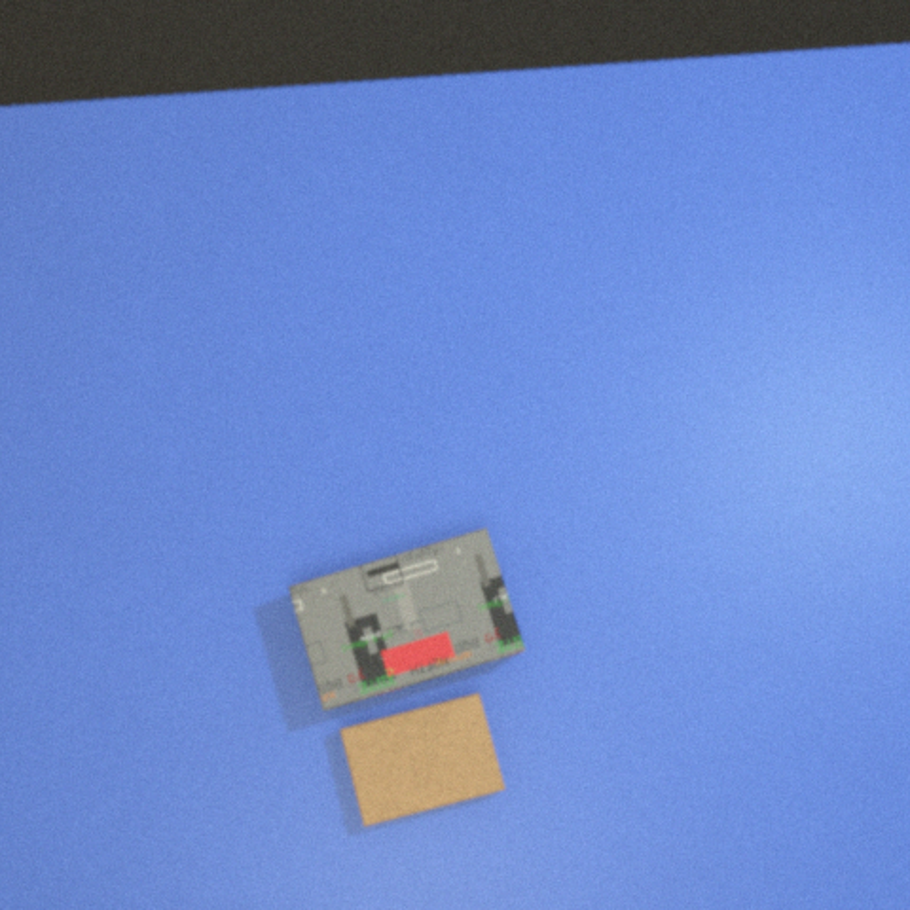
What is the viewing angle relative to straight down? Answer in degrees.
12
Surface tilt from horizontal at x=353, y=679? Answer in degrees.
0
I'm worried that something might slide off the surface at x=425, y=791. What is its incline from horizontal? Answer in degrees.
0
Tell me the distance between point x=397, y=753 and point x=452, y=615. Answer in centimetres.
6
